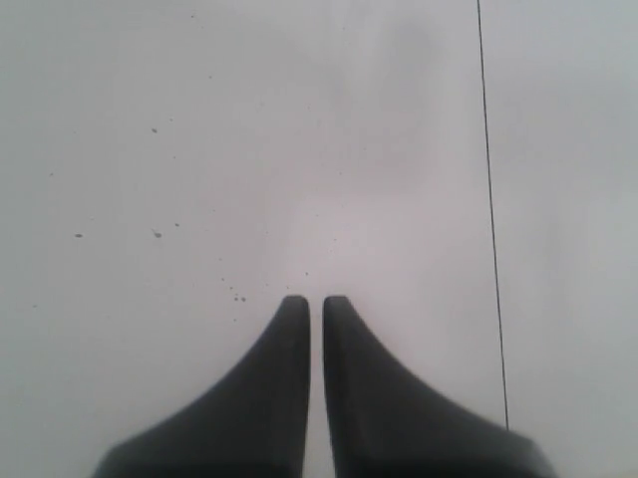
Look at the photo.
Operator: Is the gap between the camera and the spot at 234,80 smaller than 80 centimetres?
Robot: yes
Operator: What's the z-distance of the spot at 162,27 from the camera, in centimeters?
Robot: 53.5
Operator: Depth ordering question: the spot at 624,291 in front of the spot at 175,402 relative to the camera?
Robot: no
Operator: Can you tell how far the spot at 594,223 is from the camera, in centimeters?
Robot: 69.6
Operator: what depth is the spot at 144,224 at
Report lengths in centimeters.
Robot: 54.1
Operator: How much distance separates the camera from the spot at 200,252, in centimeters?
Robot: 56.0
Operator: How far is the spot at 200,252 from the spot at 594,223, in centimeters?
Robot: 54.1
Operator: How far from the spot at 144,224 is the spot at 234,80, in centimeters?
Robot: 19.0
